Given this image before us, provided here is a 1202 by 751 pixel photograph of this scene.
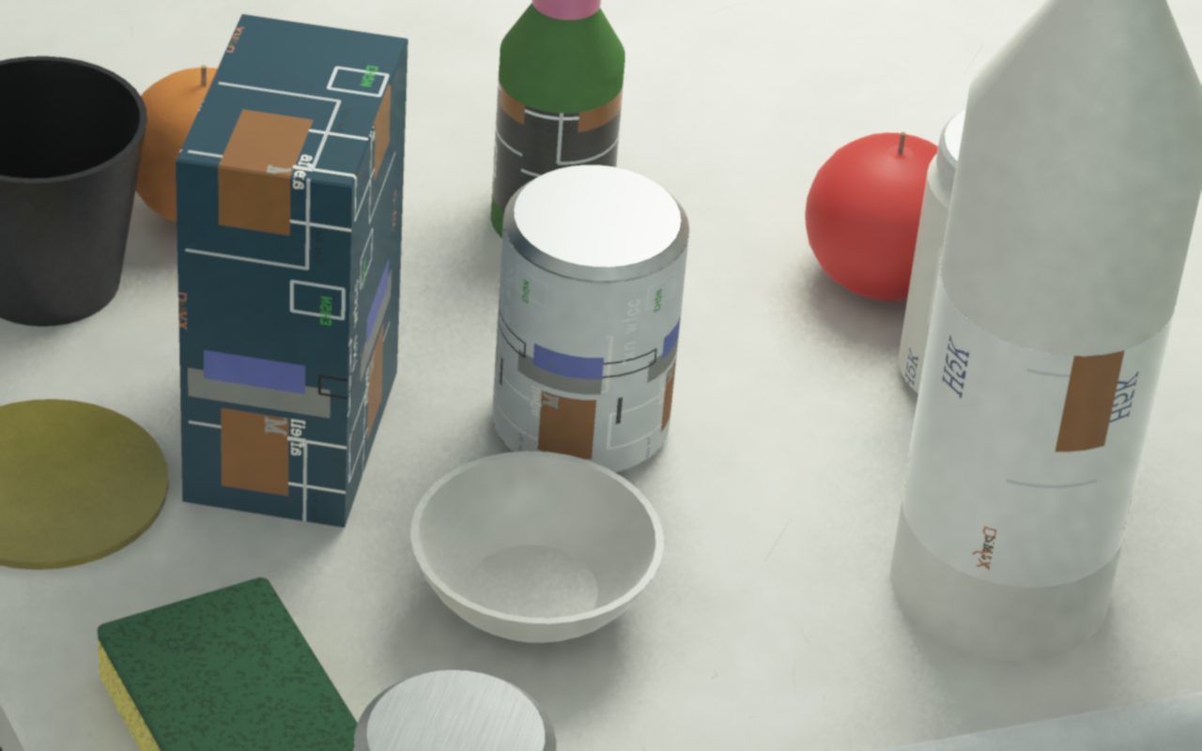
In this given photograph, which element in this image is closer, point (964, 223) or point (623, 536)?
point (964, 223)

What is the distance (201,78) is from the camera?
1455mm

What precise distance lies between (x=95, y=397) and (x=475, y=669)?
0.220 m

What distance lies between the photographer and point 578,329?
4.345 ft

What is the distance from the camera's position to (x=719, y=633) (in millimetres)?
1314

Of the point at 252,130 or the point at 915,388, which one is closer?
the point at 252,130

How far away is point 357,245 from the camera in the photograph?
1.268 m

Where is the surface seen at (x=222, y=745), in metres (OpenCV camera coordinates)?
(-0.137, 0.134, 1.214)

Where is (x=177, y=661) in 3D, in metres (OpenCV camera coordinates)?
(-0.157, 0.106, 1.246)

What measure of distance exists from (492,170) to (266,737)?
15.58 inches

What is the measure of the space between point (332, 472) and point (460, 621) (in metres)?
0.079

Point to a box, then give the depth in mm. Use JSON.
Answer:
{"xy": [290, 268], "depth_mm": 1265}

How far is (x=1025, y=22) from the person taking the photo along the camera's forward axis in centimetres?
118.4

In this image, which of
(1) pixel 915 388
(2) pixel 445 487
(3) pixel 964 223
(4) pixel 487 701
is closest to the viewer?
(4) pixel 487 701

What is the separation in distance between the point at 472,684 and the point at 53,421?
13.08 inches

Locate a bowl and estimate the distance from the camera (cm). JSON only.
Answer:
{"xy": [536, 544], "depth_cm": 134.0}

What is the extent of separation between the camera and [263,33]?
1.308 m

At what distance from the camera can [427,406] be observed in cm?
140.7

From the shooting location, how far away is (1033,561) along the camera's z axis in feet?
4.194
